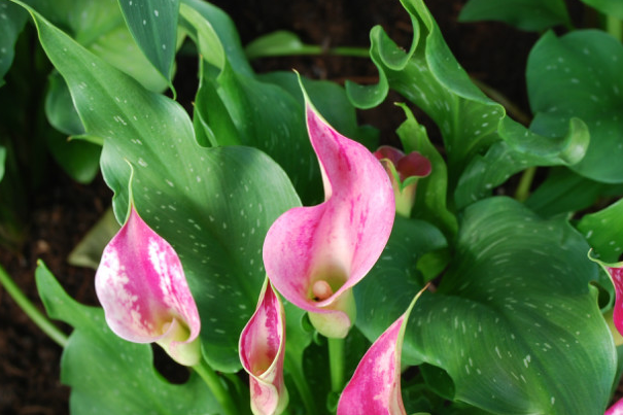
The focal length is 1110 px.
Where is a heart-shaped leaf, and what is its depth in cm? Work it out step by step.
Location: (181, 188)
Endpoints: (33, 12), (255, 297)
Size in pixels = √((255 − 33)² + (297 − 12)²) = 361 px
Physical size ≈ 13.8 cm
Distance = focal length × physical size ÷ size in pixels = 1110 × 13.8 ÷ 361 = 42.4 cm
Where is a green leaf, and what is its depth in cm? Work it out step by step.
Location: (507, 320)
Endpoints: (399, 221), (602, 413)
Size in pixels = √((602 − 399)² + (413 − 221)²) = 279 px
Physical size ≈ 10.7 cm
Distance = focal length × physical size ÷ size in pixels = 1110 × 10.7 ÷ 279 = 42.6 cm
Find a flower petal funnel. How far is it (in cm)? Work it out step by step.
Location: (332, 231)
Endpoints: (313, 323), (352, 140)
Size in pixels = √((352 − 313)² + (323 − 140)²) = 187 px
Physical size ≈ 6.3 cm
Distance = focal length × physical size ÷ size in pixels = 1110 × 6.3 ÷ 187 = 37.4 cm
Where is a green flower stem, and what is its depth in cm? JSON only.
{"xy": [16, 291], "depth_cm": 57.0}
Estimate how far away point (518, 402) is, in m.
0.403
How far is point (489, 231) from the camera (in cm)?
47.3
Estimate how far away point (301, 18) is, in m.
0.653
